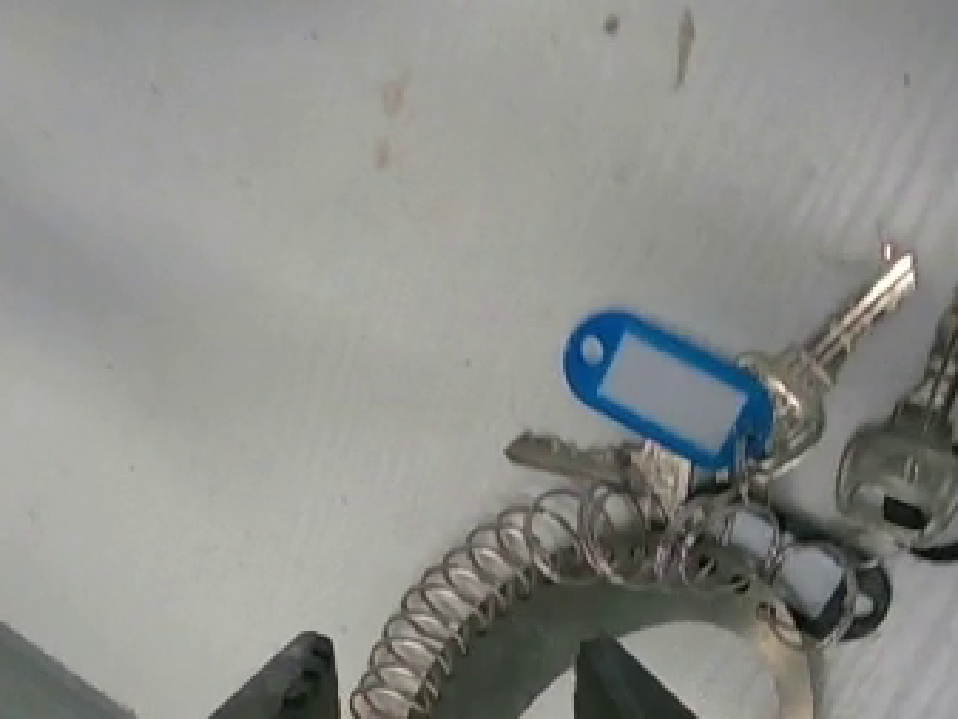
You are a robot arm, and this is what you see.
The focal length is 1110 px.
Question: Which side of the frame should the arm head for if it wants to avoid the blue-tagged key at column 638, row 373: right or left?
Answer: left

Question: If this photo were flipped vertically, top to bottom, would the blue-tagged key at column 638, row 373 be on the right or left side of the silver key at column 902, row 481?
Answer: left

